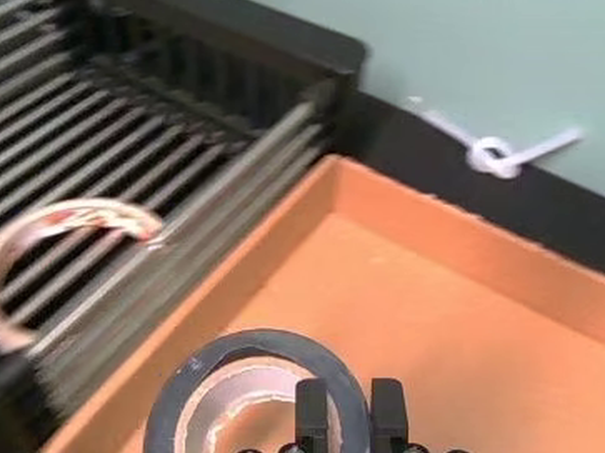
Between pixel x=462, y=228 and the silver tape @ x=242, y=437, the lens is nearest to the silver tape @ x=242, y=437.
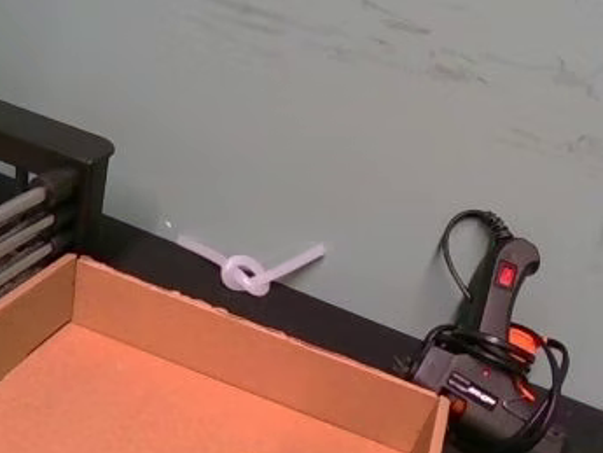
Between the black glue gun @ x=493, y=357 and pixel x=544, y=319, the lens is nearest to the black glue gun @ x=493, y=357.
